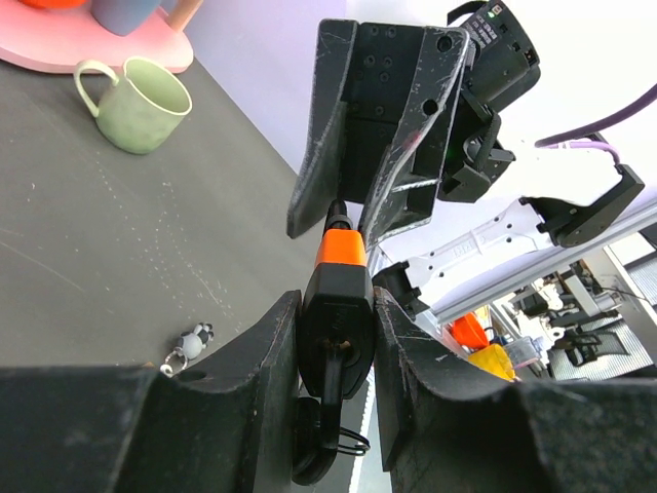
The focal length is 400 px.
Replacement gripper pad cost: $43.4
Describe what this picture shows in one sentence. A robot's black gripper holds a black and orange object above a dark grey table with a pale green mug and a small keychain-like item on it, while another robot arm with a black gripper reaches in from the upper right.
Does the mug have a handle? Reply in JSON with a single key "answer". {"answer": "yes"}
If I'm looking through this camera, how far away is pixel <51, 292>? About 358 millimeters.
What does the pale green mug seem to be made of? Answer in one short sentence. It seems to be made of glazed ceramic.
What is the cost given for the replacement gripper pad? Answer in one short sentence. The replacement gripper pad costs $43.4.
Who's farther from the camera here, the point at <340, 252> or pixel <354, 68>? Pixel <354, 68>.
